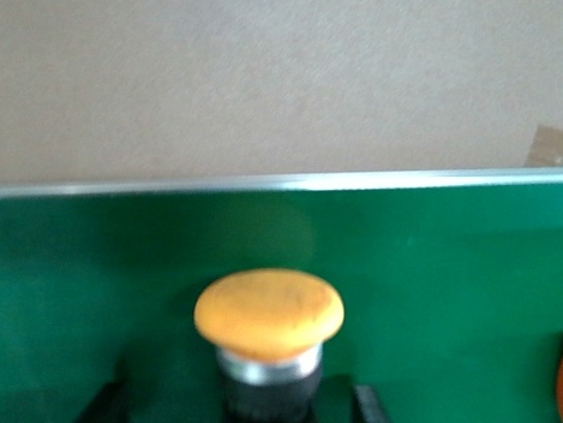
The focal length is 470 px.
Please report the distance between the lens and the point at (317, 243). Use a full sentence. -> The distance from the camera to the point at (317, 243) comes out to 5.5 inches.
How far off is the point at (403, 82) from the point at (195, 173)? Use a full sentence. -> The 3D distance between the point at (195, 173) and the point at (403, 82) comes to 3.9 inches.
If I drew a straight line from the point at (429, 49) to the point at (317, 243), how long would it be? Use a full sentence. -> The real-world distance between the point at (429, 49) and the point at (317, 243) is approximately 4.5 inches.
How much distance separates the camera from the point at (195, 173)? Use a full sentence. -> Along the camera's viewing axis, the point at (195, 173) is 7.9 inches out.
does the point at (163, 220) sit further than 3 inches away from the lens
(Y/N) -> Y.
what is distance of the point at (136, 97) to the camera
Tell me briefly. -> The point at (136, 97) is at a depth of 7.6 inches.
How far from the point at (106, 224) is the point at (163, 220)? Use a full sentence. -> A straight line from the point at (163, 220) to the point at (106, 224) would be 0.6 inches long.
Tell me the distance from the viewpoint to the point at (106, 224). Use a full sentence. -> The range from the camera to the point at (106, 224) is 5.2 inches.
